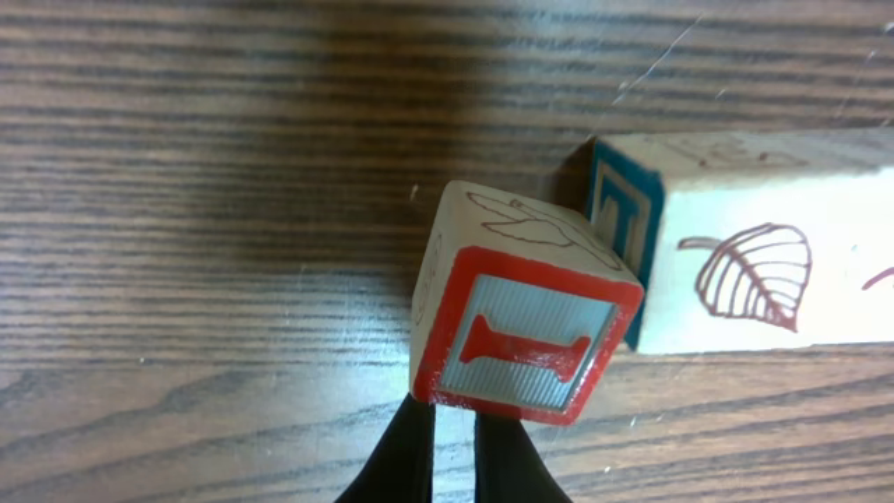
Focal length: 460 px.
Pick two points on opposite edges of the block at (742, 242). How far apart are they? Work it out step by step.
Actual size ≈ 3.8 cm
Endpoints: (740, 133), (745, 350)
Size in pixels = sqrt((745 - 740)^2 + (350 - 133)^2) = 217 px
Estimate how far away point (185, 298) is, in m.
0.099
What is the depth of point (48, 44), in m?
0.076
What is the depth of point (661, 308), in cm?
6.8
